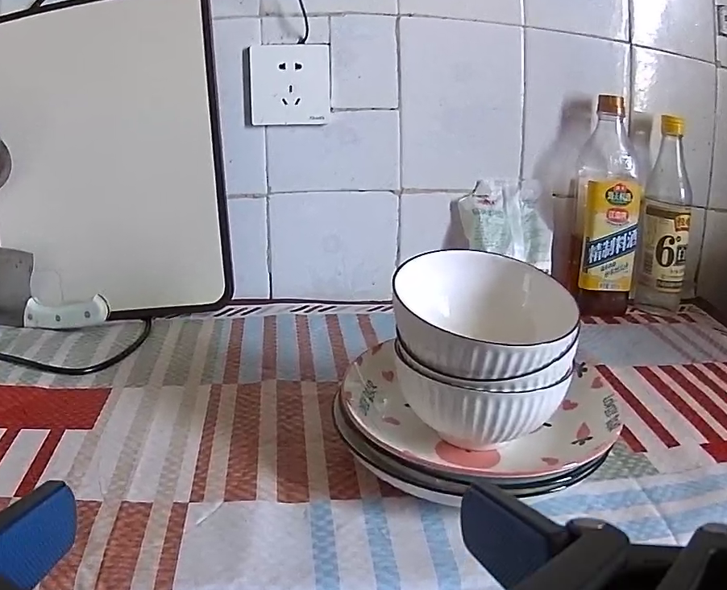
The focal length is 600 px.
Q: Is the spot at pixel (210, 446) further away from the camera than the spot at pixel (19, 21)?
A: nope
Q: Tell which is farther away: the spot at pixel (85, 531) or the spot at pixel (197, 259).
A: the spot at pixel (197, 259)
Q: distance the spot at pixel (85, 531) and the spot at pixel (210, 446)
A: 12.0 cm
